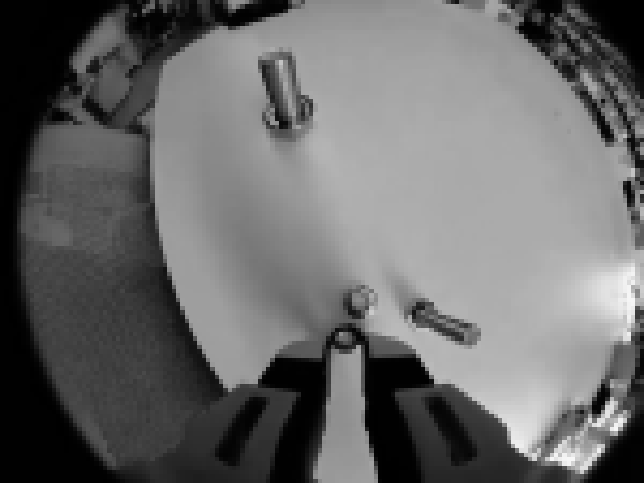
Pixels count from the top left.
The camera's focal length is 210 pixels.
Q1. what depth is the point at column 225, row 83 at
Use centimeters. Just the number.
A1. 15.4

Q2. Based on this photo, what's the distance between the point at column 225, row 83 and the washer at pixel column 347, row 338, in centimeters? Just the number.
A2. 26.1

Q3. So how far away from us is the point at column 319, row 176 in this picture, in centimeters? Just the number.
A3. 13.7

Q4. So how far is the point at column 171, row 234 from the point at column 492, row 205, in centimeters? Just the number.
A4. 25.8

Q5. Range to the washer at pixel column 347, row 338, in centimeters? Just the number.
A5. 12.1

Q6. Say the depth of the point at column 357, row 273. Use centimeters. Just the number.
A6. 12.9

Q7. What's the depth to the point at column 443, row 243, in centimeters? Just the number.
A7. 13.2

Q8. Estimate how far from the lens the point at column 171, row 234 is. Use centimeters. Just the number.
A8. 13.1

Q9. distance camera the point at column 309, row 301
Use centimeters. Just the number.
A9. 12.6

